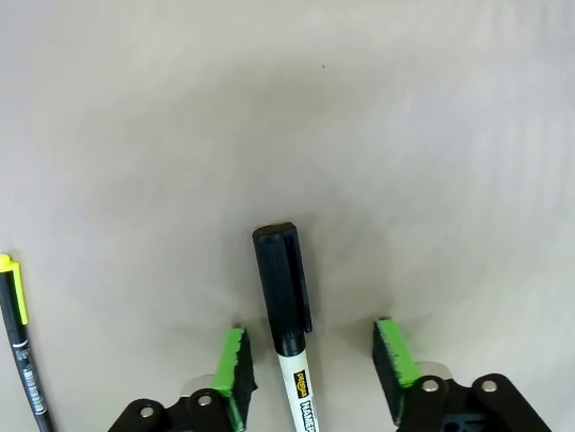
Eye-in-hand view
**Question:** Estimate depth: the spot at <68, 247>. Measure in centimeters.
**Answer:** roughly 15.0 cm

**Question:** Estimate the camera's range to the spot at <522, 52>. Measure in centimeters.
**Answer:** roughly 11.9 cm

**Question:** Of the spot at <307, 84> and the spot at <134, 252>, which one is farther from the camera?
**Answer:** the spot at <134, 252>

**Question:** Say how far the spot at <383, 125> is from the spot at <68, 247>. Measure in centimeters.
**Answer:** roughly 13.9 cm

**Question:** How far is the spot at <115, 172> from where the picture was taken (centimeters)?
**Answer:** roughly 14.0 cm

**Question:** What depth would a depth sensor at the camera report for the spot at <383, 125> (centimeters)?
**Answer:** roughly 13.1 cm

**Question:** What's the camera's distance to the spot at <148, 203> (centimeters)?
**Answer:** roughly 14.3 cm

